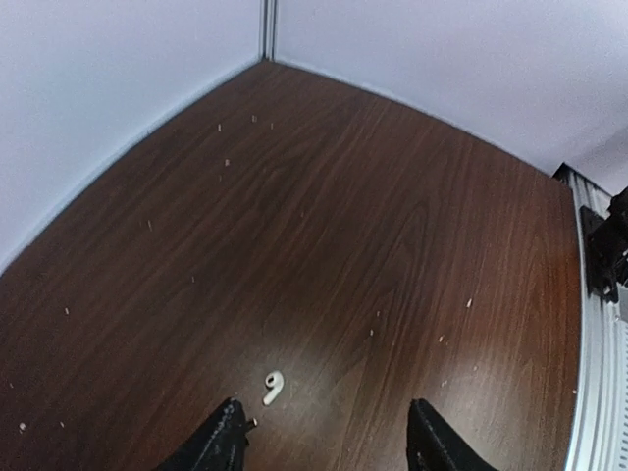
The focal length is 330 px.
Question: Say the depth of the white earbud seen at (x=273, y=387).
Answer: 27.5 centimeters

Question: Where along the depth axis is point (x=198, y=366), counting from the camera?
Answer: 27.8 centimeters

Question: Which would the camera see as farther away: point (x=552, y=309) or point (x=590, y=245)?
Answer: point (x=590, y=245)

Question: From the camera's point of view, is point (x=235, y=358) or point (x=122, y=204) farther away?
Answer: point (x=122, y=204)

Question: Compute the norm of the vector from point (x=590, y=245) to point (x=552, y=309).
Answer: 17.4 centimeters

